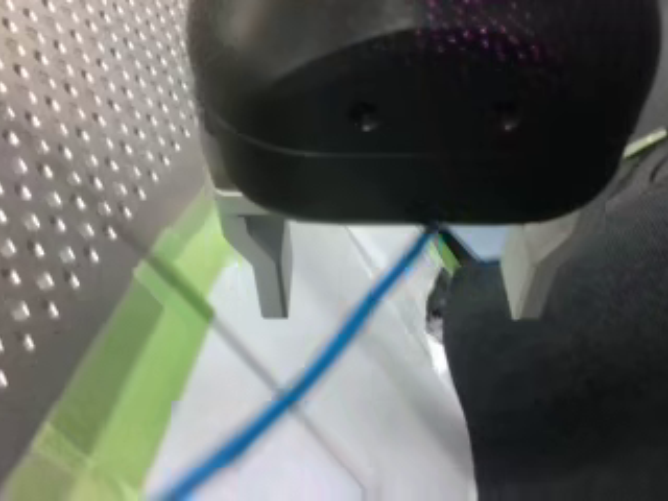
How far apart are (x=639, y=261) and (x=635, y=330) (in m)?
0.076

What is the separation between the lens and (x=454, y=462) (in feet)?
1.866

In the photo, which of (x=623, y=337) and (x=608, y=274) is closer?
(x=623, y=337)

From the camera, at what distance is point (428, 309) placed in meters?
0.725

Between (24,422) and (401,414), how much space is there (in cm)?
34.1

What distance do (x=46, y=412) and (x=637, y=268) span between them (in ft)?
1.849

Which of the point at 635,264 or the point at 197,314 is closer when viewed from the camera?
the point at 197,314

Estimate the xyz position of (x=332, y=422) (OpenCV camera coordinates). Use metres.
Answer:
(-0.001, 0.114, 0.415)

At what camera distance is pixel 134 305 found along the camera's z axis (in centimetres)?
30.5

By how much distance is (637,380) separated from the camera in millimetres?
574

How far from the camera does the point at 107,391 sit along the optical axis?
0.885 feet

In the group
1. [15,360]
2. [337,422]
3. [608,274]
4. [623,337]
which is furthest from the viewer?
[608,274]

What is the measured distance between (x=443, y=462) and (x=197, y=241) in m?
0.315

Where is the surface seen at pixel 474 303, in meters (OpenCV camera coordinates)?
(0.165, 0.062, 0.735)

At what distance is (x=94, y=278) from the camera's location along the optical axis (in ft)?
0.958

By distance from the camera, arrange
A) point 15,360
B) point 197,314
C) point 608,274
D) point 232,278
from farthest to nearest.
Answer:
point 608,274 > point 232,278 > point 197,314 > point 15,360

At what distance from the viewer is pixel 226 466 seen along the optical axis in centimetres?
31.0

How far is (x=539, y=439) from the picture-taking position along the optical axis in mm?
605

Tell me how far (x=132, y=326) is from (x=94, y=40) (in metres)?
0.181

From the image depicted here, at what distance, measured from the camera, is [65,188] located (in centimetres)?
30.2

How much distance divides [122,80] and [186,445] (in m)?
0.216

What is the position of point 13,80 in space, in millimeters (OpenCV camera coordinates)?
(-151, -80, 307)
